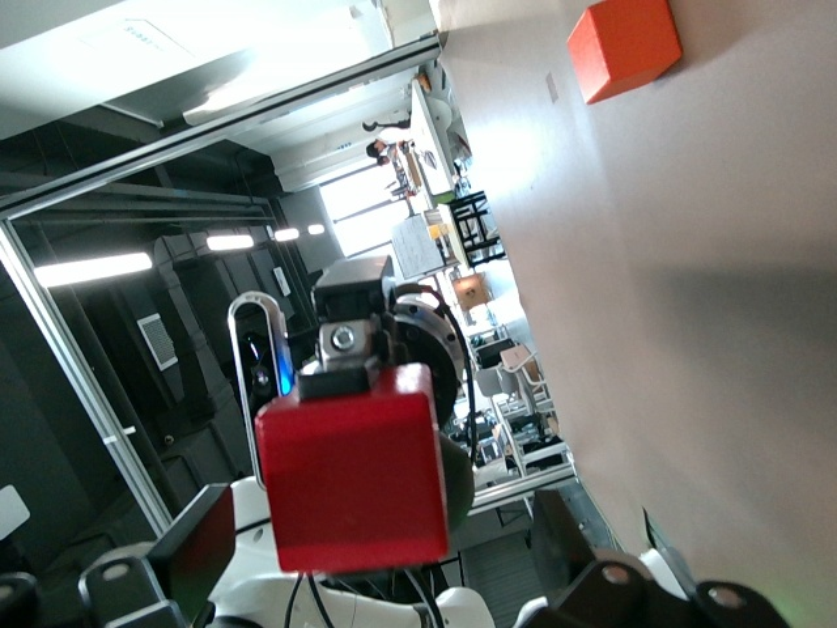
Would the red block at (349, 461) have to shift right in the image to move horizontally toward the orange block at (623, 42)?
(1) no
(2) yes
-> (2) yes
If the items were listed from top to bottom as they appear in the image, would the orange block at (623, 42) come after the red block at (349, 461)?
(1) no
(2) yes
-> (1) no
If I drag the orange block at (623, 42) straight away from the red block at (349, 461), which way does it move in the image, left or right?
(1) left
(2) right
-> (2) right
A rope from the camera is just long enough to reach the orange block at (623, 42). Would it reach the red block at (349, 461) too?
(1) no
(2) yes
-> (2) yes
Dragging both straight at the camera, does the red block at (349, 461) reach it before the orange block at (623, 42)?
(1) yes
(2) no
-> (1) yes
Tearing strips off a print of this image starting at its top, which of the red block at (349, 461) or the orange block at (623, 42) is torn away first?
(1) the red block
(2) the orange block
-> (2) the orange block
